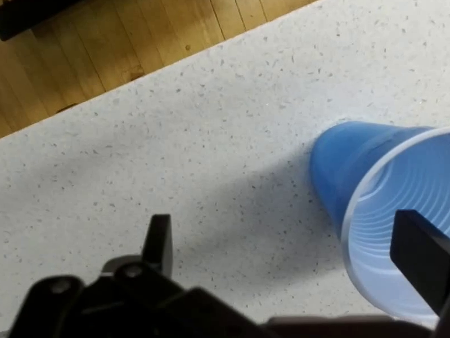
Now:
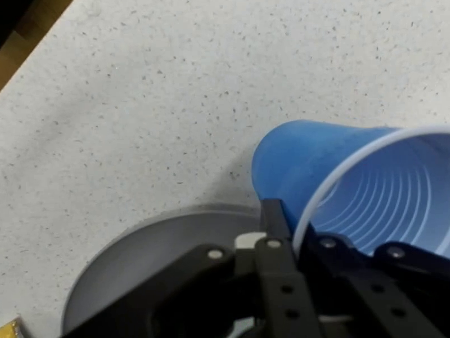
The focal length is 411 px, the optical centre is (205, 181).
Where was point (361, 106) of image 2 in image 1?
[285, 305]
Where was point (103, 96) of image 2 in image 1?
[49, 204]
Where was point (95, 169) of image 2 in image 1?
[13, 262]
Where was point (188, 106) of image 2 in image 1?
[127, 244]
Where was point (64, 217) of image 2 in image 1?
out of view
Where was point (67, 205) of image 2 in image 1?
out of view
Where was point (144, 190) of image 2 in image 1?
hidden
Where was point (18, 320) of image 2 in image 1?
out of view
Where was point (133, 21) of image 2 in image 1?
[105, 153]
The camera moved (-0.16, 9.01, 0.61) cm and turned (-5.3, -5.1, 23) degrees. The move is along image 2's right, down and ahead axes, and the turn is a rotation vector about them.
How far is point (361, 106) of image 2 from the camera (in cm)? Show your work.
Same point in image 1: (285, 305)
Lens distortion: small
With the camera's turn undone = (285, 305) rotated by (5.3, 5.1, -23) degrees = (356, 220)
Shift in y = 220 - 106 = 114 px
Pixels from centre = 220 - 181 = 39 px
Depth = (focal length · move down - pixels from centre · move ahead) / shift = (411 · 9.01 - 39 · 0.61) / 114 = (3703.11 - 23.79) / 114 = 3679.32 / 114 = 32.3 cm
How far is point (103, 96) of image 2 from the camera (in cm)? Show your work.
Same point in image 1: (49, 204)
Lens distortion: small
With the camera's turn undone = (49, 204) rotated by (5.3, 5.1, -23) degrees = (103, 217)
Shift in y = 217 - 96 = 121 px
Pixels from centre = 217 - 181 = 36 px
Depth = (focal length · move down - pixels from centre · move ahead) / shift = (411 · 9.01 - 36 · 0.61) / 121 = (3703.11 - 21.96) / 121 = 3681.15 / 121 = 30.4 cm
